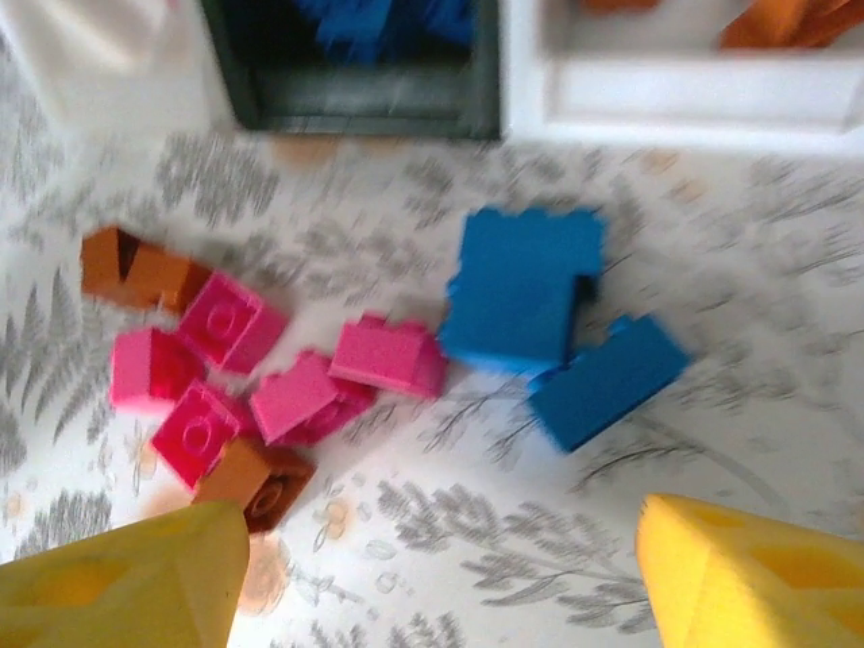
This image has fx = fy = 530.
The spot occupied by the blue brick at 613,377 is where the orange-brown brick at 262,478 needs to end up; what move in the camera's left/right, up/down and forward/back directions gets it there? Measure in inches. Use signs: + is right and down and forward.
(4.4, -1.5, -1.0)
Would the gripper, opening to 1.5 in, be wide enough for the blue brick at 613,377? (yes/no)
Yes.
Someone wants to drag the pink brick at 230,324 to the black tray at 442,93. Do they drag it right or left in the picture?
right
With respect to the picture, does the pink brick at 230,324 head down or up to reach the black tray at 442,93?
up
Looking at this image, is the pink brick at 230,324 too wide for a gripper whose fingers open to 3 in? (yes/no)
No.
